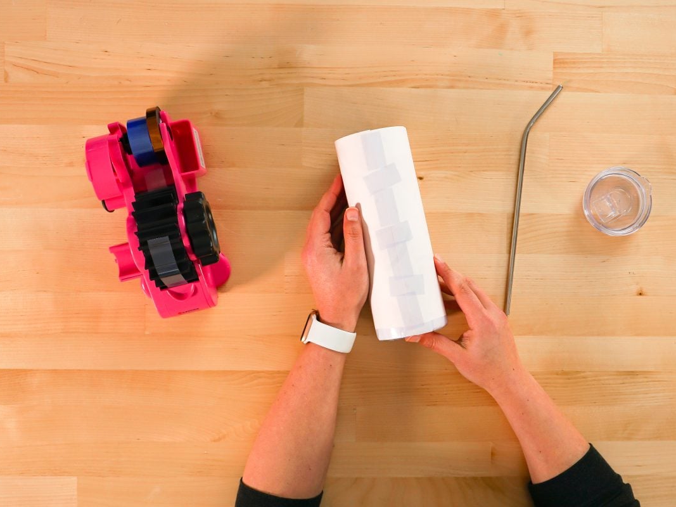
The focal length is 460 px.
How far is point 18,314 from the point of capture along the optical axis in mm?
694

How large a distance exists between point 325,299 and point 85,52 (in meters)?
0.50

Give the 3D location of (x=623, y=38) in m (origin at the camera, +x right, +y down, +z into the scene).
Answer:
(0.44, -0.33, 0.70)

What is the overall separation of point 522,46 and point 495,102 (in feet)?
0.31

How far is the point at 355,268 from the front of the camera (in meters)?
0.60

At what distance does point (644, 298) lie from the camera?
2.31ft

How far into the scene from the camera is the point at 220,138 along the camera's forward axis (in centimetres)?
69

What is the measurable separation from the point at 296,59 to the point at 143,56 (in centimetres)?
22

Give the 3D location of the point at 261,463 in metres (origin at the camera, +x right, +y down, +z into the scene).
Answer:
(-0.10, 0.29, 0.64)

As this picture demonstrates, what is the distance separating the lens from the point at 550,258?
70 cm

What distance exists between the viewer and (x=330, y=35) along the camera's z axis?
0.69 metres

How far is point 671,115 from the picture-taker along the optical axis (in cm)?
70

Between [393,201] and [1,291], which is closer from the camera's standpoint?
[393,201]

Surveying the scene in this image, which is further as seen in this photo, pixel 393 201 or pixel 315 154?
pixel 315 154

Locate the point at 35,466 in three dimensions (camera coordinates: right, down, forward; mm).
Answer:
(-441, 311, 693)

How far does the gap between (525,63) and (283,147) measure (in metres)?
0.39

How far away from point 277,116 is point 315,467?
504 millimetres

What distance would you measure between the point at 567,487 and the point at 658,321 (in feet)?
0.95

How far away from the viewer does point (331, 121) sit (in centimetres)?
69

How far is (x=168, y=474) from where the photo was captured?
694 millimetres

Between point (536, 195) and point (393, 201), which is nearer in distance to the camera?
point (393, 201)
